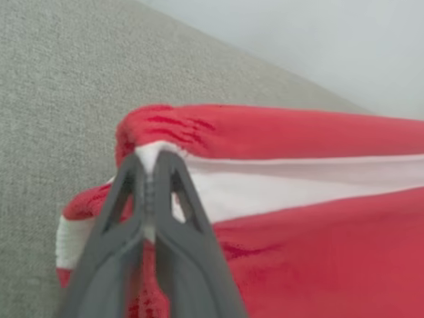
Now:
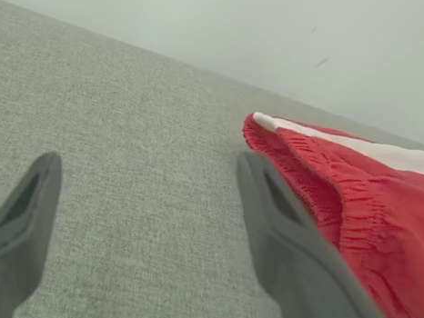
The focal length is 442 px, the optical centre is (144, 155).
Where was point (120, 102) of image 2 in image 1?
out of view
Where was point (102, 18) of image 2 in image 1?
out of view
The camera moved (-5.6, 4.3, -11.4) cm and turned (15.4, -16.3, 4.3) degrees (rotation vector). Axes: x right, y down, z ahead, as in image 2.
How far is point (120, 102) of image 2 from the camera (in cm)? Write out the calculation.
Same point in image 1: out of view, so can't triangulate
Depth by eye ≈ 30.0 cm
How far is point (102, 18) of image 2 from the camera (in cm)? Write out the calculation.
Same point in image 1: out of view, so can't triangulate
Depth by eye ≈ 54.8 cm
